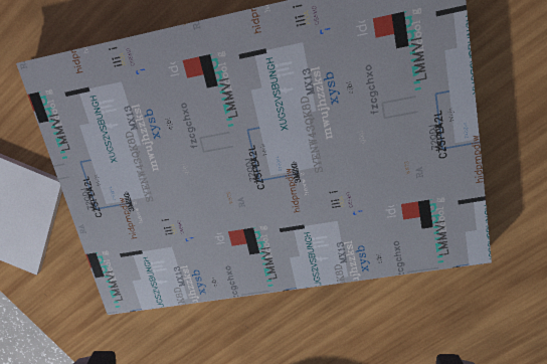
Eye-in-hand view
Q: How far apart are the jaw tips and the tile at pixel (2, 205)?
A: Approx. 0.280 metres
